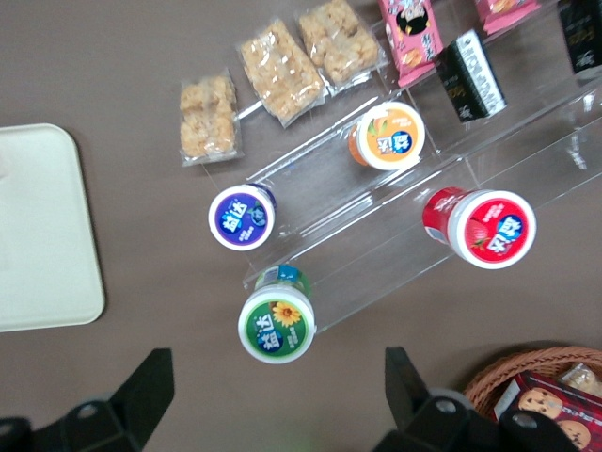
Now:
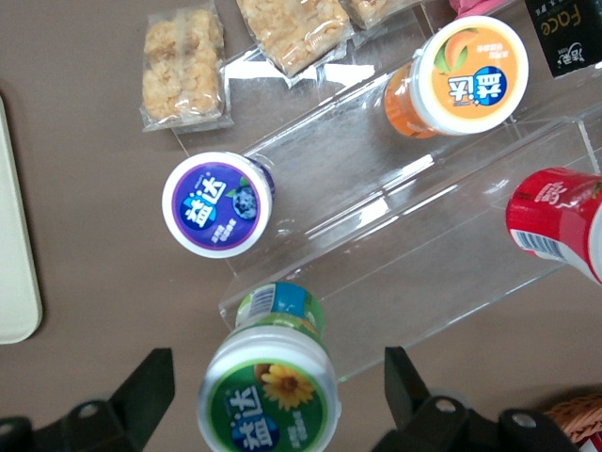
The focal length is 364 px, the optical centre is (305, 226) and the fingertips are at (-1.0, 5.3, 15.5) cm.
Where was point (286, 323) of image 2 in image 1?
[285, 283]
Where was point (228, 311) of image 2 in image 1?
[249, 285]
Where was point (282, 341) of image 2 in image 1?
[282, 290]
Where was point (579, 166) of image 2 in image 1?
[467, 184]
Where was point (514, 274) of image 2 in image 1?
[431, 255]
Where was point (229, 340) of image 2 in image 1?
[253, 293]
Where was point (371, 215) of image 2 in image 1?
[341, 219]
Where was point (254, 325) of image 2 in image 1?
[267, 284]
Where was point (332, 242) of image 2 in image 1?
[314, 238]
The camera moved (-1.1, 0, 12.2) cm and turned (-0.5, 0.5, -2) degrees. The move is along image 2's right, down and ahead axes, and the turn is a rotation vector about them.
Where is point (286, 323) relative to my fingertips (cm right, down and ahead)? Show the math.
Match in image 1: (285, 283)
Lens distortion: small
Without the rotation = (285, 283) rotated by (0.5, -0.5, 2) degrees = (280, 279)
Parallax in y = 279 - 323 = -44 px
Pixels from centre = 279 - 226 = 53 px
Depth = (focal length · move down - pixels from centre · move ahead) / parallax = (364 · 0 - 53 · 12.2) / (-44) = (0 - 646.6) / (-44) = -646.6 / (-44) = 14.7 cm
Right of the camera = (x - centre x) · depth / focal length = (286 - 305) · 14.7 / 364 = -0.8 cm
Down from the camera = (y - centre y) · depth / focal length = (323 - 226) · 14.7 / 364 = 3.9 cm
From the fingertips = (right, down, depth) - fingertips = (-0.8, 3.9, 14.7) - (-1.0, 5.3, 15.5) = (0.2, -1.4, -0.8) cm
Would the fingertips close on that exact spot? maybe
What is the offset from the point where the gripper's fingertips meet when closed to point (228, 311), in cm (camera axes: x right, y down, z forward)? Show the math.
Match in image 1: (249, 285)
Lens distortion: small
Without the rotation = (249, 285) rotated by (0.5, -0.5, 2) degrees = (244, 280)
Parallax in y = 280 - 311 = -31 px
Pixels from centre = 280 - 226 = 54 px
Depth = (focal length · move down - pixels from centre · move ahead) / parallax = (364 · 0 - 54 · 12.2) / (-31) = (0 - 658.8) / (-31) = -658.8 / (-31) = 21.3 cm
Right of the camera = (x - centre x) · depth / focal length = (228 - 305) · 21.3 / 364 = -4.5 cm
Down from the camera = (y - centre y) · depth / focal length = (311 - 226) · 21.3 / 364 = 5.0 cm
From the fingertips = (right, down, depth) - fingertips = (-4.5, 5.0, 21.3) - (-1.0, 5.3, 15.5) = (-3.5, -0.3, 5.8) cm
Would the fingertips close on that exact spot? no
